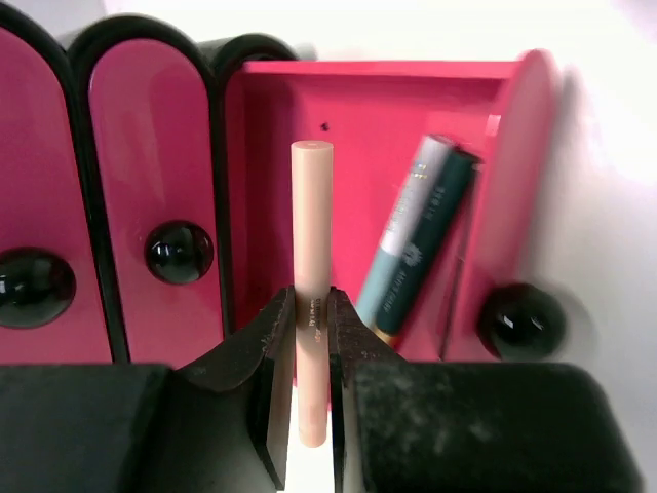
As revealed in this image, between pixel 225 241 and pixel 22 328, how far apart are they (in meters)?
0.092

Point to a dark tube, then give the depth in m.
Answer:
(437,231), 0.167 m

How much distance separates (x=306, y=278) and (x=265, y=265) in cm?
13.6

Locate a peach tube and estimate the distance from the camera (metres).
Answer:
(311, 247), 0.125 metres

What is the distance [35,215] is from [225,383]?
0.127 m

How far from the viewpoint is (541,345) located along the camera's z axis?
0.133 metres

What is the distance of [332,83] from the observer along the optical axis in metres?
0.197

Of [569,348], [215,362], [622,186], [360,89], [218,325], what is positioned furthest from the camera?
[218,325]

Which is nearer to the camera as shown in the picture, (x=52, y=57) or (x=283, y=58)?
(x=52, y=57)

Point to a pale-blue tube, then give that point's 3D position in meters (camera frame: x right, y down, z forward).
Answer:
(404, 235), at (0.031, -0.005, 0.175)

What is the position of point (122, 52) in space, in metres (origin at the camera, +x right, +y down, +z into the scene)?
(-0.081, -0.075, 0.154)

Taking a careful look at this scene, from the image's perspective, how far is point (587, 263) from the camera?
0.473ft

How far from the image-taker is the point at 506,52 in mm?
149

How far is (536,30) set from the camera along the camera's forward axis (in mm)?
140

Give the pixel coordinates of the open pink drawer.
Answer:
(349, 112)

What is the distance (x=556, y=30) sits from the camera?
0.136 metres

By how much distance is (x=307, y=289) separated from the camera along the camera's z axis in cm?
13.2

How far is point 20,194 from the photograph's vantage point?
141 mm

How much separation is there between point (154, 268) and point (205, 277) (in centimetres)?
3.0

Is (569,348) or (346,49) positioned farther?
(346,49)

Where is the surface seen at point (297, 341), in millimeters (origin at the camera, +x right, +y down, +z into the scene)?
(-12, 33, 142)
